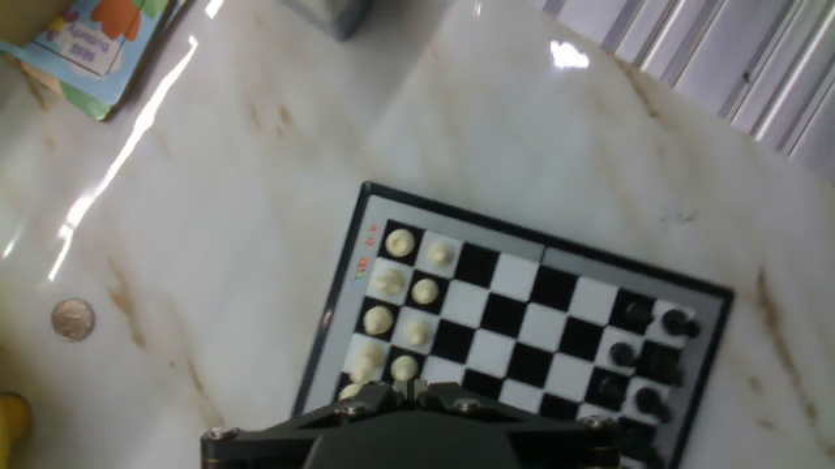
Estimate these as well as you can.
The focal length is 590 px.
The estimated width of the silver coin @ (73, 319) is 2.5cm.
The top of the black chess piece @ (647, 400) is 2.2cm above the work surface.
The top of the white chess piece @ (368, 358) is 1.8cm above the work surface.
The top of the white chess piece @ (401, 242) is 2.2cm above the work surface.
